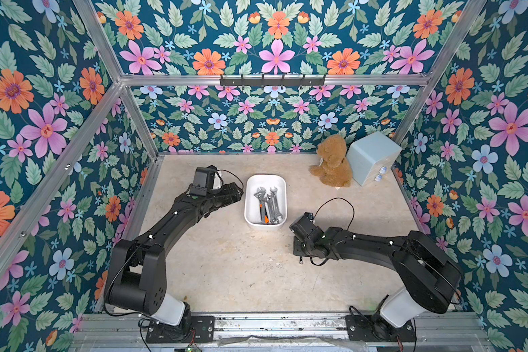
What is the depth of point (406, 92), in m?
1.018
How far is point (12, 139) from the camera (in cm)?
56.7
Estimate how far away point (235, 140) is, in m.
1.202
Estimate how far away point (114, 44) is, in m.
0.862
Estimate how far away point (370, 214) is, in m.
1.020
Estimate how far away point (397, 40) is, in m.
0.856
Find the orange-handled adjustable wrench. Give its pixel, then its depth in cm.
(260, 193), 106.1 cm
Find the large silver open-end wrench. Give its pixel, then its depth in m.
(277, 217), 0.986 m
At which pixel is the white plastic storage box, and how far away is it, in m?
(252, 203), 1.043 m
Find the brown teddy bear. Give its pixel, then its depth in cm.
(334, 169), 103.7 cm
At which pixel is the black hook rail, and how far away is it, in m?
(261, 81), 0.940 m
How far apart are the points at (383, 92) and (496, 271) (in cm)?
70.9
